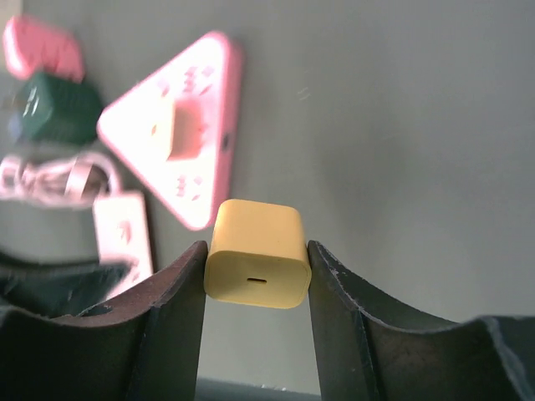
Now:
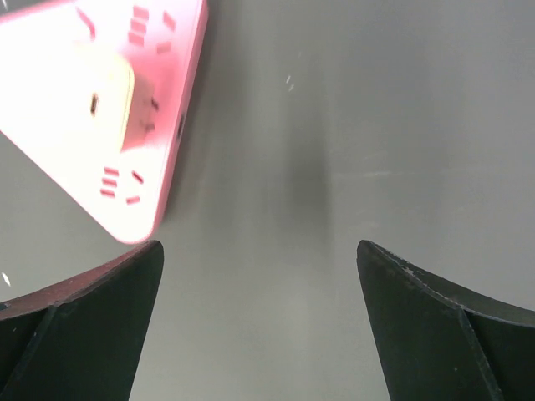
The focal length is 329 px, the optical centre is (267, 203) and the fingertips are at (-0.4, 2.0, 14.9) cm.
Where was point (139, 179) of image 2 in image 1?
[197, 182]
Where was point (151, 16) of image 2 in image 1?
[196, 72]
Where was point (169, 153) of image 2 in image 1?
[216, 161]
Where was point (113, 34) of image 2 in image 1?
[175, 89]
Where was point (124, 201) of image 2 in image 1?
[190, 199]
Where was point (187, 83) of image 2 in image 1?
[224, 109]
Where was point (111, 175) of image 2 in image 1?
[181, 182]
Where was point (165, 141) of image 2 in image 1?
[212, 153]
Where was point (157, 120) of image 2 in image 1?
[205, 139]
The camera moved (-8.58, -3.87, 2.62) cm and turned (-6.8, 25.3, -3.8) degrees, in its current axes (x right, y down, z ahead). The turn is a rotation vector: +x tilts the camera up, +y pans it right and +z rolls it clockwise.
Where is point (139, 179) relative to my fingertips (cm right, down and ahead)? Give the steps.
Match in image 1: (197, 182)
Lens distortion: small
Corrected for the turn = (197, 182) rotated by (6.8, -25.3, 3.8) degrees = (17, 121)
Shift in x = 17 − 139 = -122 px
Pixels from centre = 17 − 267 = -250 px
Depth = (focal length × move right − pixels from centre × move ahead) / shift = (329 × (-8.58) − (-250) × 2.62) / (-122) = (-2822.82 − (-655)) / (-122) = -2167.82 / (-122) = 17.8 cm
Right of the camera = (x − centre x) × depth / focal length = (139 − 267) × 17.8 / 329 = -6.9 cm
Down from the camera = (y − centre y) × depth / focal length = (179 − 203) × 17.8 / 329 = -1.3 cm
Offset = (right, down, depth) − fingertips = (-6.9, -1.3, 17.8) − (-0.4, 2.0, 14.9) = (-6.5, -3.3, 2.9) cm
Would the fingertips close on that exact spot? no
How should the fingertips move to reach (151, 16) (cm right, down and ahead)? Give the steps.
Match in image 1: (196, 72)
Lens distortion: small
Corrected for the turn = (196, 72) rotated by (6.8, -25.3, 3.8) degrees = (17, -26)
Shift in x = 17 − 151 = -134 px
Pixels from centre = 17 − 267 = -250 px
Depth = (focal length × move right − pixels from centre × move ahead) / shift = (329 × (-8.58) − (-250) × 2.62) / (-134) = (-2822.82 − (-655)) / (-134) = -2167.82 / (-134) = 16.2 cm
Right of the camera ≈ -5.7 cm
Down from the camera ≈ -9.4 cm
Offset = (right, down, depth) − fingertips = (-5.7, -9.4, 16.2) − (-0.4, 2.0, 14.9) = (-5.3, -11.4, 1.3) cm
Would the fingertips close on that exact spot? no
